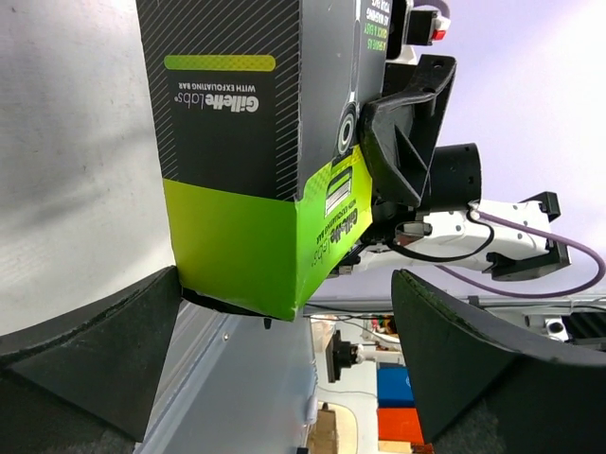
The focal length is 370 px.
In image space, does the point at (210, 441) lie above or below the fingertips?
The point at (210, 441) appears below the fingertips in the image.
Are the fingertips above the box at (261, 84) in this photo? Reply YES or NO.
NO.
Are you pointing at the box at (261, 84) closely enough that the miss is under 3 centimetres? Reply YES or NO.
NO
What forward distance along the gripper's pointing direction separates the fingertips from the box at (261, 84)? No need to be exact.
Around 1 centimetre forward.
